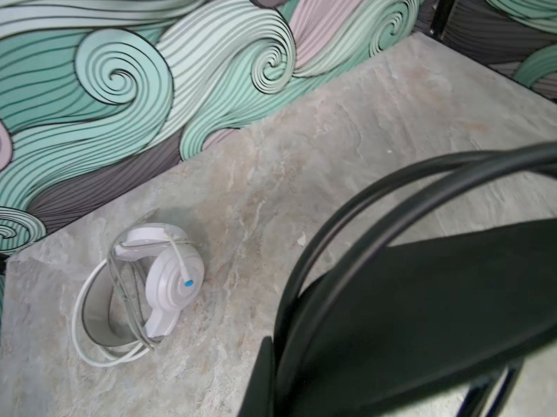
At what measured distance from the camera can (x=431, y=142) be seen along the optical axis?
0.469 meters

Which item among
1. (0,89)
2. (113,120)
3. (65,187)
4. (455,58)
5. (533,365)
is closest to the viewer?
(533,365)

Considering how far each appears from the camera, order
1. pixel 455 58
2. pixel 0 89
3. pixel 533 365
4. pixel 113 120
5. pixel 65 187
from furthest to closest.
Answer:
pixel 455 58 → pixel 65 187 → pixel 113 120 → pixel 0 89 → pixel 533 365

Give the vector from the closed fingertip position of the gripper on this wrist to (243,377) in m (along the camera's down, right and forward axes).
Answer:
(0.176, -0.049, 0.240)

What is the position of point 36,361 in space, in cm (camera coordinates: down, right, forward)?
(24.6, -41.5, 39.3)

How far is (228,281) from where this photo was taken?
1.322ft

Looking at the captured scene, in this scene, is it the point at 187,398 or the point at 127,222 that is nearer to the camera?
the point at 187,398

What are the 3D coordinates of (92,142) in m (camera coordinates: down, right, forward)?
(-0.121, -0.365, 0.463)

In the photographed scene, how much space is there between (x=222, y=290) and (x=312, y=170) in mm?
276

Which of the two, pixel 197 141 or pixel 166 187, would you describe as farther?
pixel 197 141

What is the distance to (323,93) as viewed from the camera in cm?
58.7

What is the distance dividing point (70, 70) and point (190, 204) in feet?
0.895

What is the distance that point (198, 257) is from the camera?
0.380m

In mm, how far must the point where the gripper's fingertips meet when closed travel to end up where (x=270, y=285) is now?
303

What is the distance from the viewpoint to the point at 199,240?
451 mm

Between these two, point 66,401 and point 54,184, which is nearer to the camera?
point 66,401

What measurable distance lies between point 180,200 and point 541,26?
2.695 feet

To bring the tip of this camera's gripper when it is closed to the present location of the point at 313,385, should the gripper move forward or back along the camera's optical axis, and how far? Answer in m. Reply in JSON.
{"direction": "back", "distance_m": 0.035}

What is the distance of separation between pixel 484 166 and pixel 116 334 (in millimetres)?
510

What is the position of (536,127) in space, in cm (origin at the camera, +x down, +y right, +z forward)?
(-14.4, 48.7, 44.7)

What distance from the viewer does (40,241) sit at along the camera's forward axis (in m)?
0.514

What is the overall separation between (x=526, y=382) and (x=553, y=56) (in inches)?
23.65

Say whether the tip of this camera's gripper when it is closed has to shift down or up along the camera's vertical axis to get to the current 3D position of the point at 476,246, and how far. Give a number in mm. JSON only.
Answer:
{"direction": "up", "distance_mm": 41}

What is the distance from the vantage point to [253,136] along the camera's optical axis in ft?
1.829

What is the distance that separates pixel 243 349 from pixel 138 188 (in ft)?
1.329

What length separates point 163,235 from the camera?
360mm

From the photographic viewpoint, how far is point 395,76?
574mm
